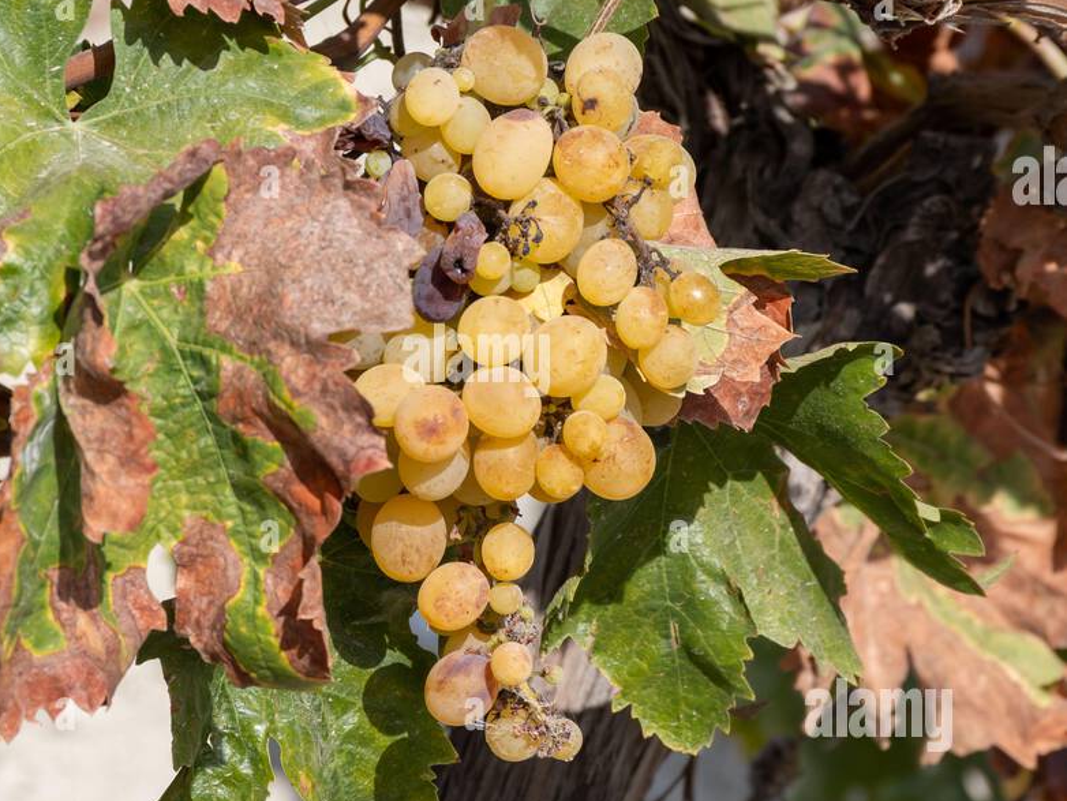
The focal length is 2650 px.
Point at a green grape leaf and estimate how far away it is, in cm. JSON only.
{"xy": [363, 732], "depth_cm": 59.5}
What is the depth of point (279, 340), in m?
0.520
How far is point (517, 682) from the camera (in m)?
0.565
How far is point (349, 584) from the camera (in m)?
0.594
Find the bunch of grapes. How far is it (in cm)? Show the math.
Position in the image: (521, 350)
Opposite edges: (487, 741), (538, 41)
Size in pixels = √((538 - 487)² + (741 - 41)²) = 702 px
Real size ≈ 14.7 cm
Distance from the camera = focal length · real size / size in pixels = 2650 · 14.7 / 702 = 55.5 cm
